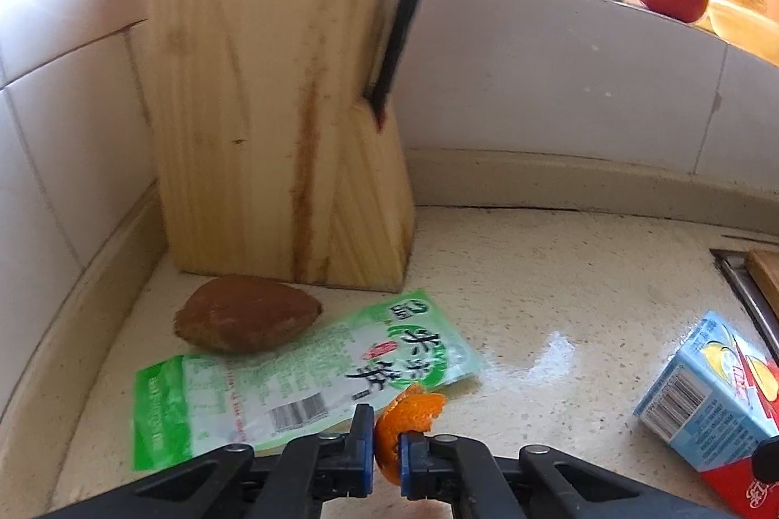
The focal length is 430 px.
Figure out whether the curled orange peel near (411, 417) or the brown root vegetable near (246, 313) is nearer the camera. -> Looks like the curled orange peel.
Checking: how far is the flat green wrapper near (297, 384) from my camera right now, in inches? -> Its depth is about 8.0 in.
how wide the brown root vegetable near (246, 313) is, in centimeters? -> Looks like 4.0 cm.
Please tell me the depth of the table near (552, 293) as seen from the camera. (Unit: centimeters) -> 24.2 cm.
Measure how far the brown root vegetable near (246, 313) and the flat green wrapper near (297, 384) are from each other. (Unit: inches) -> It's about 1.7 in.
